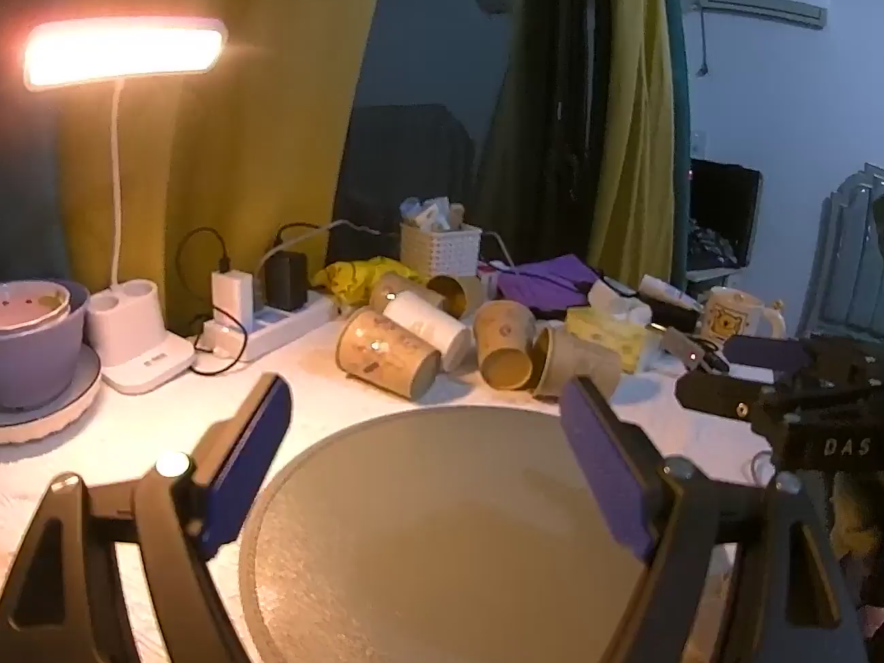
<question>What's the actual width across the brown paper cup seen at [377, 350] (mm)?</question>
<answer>59</answer>
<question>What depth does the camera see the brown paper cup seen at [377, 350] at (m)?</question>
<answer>0.375</answer>
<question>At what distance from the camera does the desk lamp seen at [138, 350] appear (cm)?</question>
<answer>34.5</answer>
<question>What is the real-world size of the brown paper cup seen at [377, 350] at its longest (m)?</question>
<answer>0.097</answer>
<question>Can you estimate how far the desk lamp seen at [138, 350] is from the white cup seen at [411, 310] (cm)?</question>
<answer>29.4</answer>
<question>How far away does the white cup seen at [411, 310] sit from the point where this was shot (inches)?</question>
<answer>17.6</answer>
